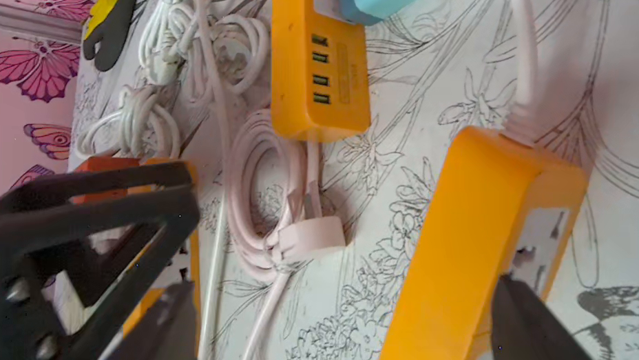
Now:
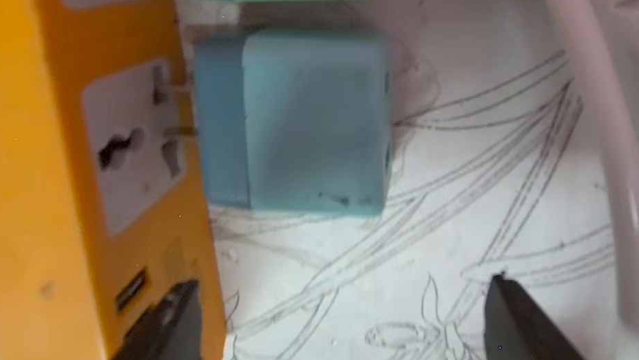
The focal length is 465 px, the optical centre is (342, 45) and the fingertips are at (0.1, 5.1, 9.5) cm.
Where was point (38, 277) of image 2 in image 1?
[288, 21]
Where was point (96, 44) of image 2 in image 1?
out of view
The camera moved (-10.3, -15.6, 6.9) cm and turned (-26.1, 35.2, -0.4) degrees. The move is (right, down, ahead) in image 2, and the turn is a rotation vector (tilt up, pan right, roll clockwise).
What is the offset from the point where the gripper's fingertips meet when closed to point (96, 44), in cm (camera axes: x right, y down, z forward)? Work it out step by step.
Match in image 1: out of view, so can't triangulate
Estimated depth ≈ 10.5 cm
Right of the camera = (x − centre x) × depth / focal length = (96 − 342) × 10.5 / 465 = -5.6 cm
Down from the camera = (y − centre y) × depth / focal length = (44 − 45) × 10.5 / 465 = 0.0 cm
Offset = (right, down, depth) − fingertips = (-5.6, 0.0, 10.5) − (0.1, 5.1, 9.5) = (-5.7, -5.1, 1.0) cm
Would closing now pinch that exact spot? no
